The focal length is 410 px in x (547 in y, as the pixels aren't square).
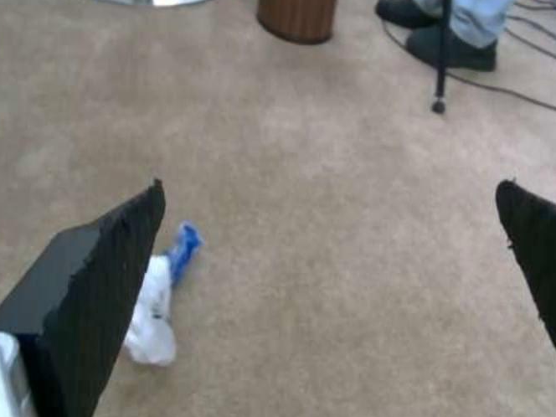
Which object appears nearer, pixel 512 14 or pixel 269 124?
pixel 269 124

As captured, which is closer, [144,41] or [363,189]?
[363,189]

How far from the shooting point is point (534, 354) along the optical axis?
2.026ft

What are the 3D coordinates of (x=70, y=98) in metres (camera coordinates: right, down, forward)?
(-0.404, -0.163, 0.809)

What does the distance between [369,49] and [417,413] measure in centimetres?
85.8

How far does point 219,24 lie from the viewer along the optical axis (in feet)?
3.628

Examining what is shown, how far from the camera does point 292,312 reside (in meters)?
0.596

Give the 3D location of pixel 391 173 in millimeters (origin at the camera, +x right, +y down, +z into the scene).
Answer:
(237, -56, 833)

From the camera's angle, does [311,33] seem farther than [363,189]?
Yes

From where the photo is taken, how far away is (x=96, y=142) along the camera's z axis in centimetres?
74.5

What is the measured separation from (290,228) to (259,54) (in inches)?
18.92

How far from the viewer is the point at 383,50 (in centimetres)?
119.6

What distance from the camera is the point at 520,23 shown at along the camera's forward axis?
158.4cm

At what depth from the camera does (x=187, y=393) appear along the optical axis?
0.506m

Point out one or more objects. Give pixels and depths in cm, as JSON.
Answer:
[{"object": "paper", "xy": [151, 308], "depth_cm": 49.0}]

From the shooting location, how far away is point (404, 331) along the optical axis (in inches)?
23.93

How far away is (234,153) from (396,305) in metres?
0.369

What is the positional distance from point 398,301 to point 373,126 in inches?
15.35
